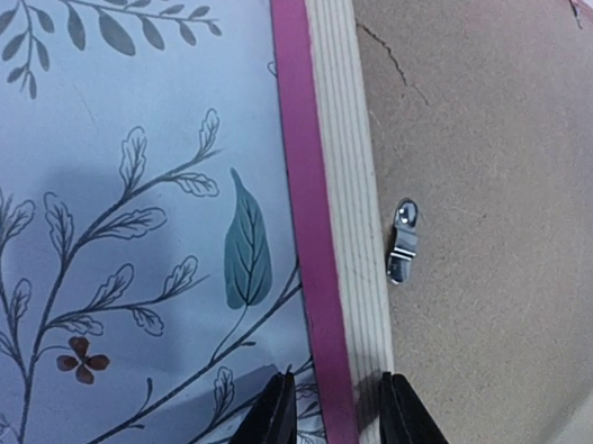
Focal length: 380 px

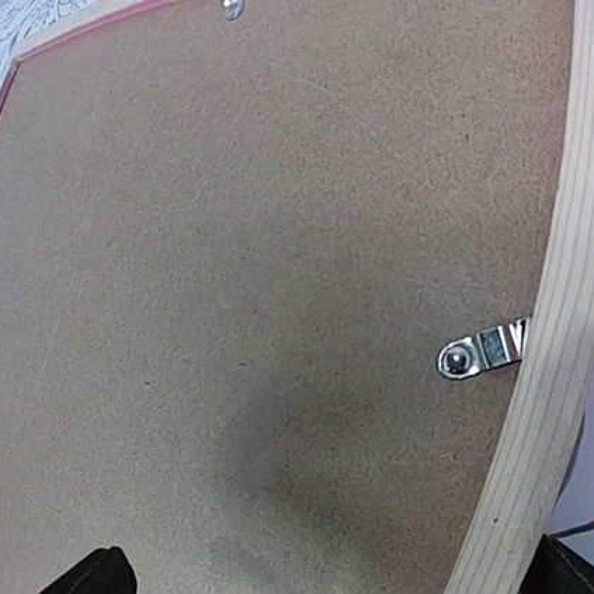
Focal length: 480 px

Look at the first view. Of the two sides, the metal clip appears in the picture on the right.
